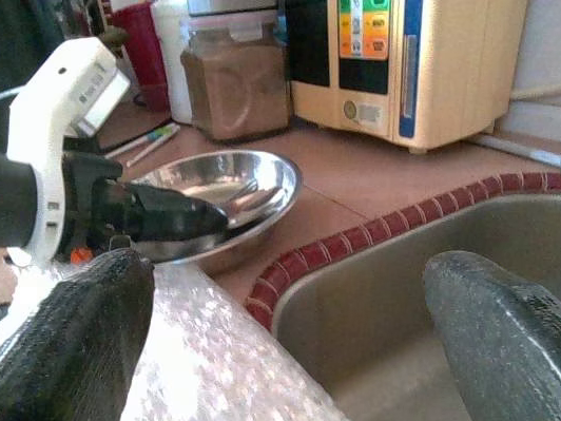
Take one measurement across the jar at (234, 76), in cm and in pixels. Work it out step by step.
Real size ≈ 12.6 cm
Edge pixels: (187, 81), (284, 71)
Size in the image = √((284 - 187)² + (81 - 71)²) = 98 px
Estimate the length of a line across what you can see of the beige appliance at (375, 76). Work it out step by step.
Real size ≈ 24.1 cm
Edge pixels: (291, 76), (513, 76)
Size in the image = 513 - 291 = 222 px
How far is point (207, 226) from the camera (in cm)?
27.6
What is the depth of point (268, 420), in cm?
14.1
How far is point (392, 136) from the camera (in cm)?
40.7
